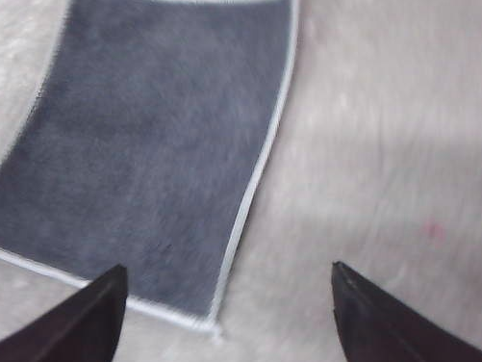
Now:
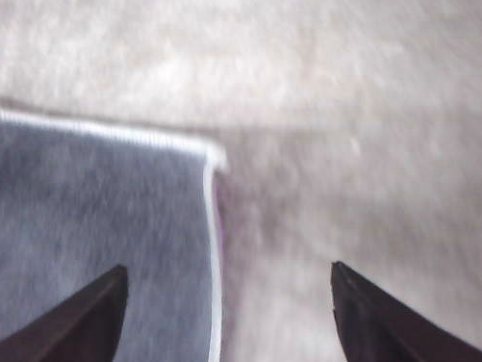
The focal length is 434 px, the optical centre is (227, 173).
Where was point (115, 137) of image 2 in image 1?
[223, 3]
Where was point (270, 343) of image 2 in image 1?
[319, 80]
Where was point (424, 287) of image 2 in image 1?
[405, 40]
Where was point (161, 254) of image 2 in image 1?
[250, 53]
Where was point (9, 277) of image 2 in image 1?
[128, 84]
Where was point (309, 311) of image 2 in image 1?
[343, 62]
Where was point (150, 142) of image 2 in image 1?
[248, 2]
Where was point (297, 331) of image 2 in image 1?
[335, 72]
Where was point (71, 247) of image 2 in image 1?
[183, 60]
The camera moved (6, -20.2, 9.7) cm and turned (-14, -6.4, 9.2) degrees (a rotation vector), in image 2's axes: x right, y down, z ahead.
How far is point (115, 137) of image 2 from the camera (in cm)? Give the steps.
Match in image 1: (223, 3)
Lens distortion: small
With the camera's turn undone = (223, 3) rotated by (14, 6.4, -9.2) degrees = (234, -136)
Shift in y = -136 - 137 = -273 px
Pixels from centre = -136 - 173 = -309 px
Depth = (focal length × move down - pixels from centre × move ahead) / shift = (434 × (-20.2) - (-309) × 9.7) / (-273) = (-8766.8 - (-2997.3)) / (-273) = -5769.5 / (-273) = 21.1 cm
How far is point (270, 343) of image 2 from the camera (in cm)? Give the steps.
Match in image 1: (319, 80)
Lens distortion: small
With the camera's turn undone = (319, 80) rotated by (14, 6.4, -9.2) degrees = (355, -64)
Shift in y = -64 - 343 = -407 px
Pixels from centre = -64 - 173 = -237 px
Depth = (focal length × move down - pixels from centre × move ahead) / shift = (434 × (-20.2) - (-237) × 9.7) / (-407) = (-8766.8 - (-2298.9)) / (-407) = -6467.9 / (-407) = 15.9 cm
